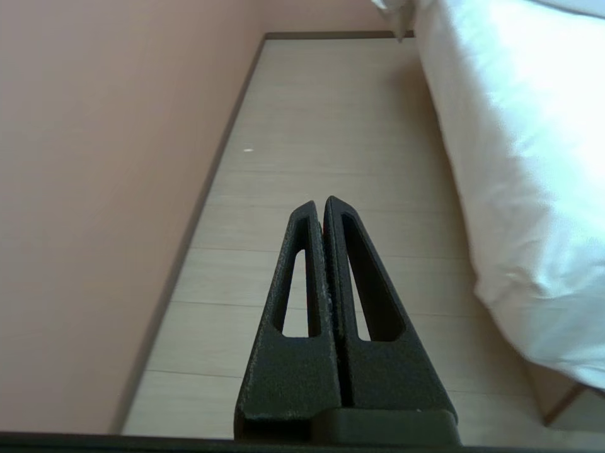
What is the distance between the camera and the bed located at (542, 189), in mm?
555 mm
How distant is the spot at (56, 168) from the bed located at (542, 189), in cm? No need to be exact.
71 cm
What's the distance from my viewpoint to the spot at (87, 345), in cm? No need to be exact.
74 cm
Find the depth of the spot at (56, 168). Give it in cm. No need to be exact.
64 cm
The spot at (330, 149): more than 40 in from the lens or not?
yep
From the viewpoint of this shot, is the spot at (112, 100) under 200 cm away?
yep
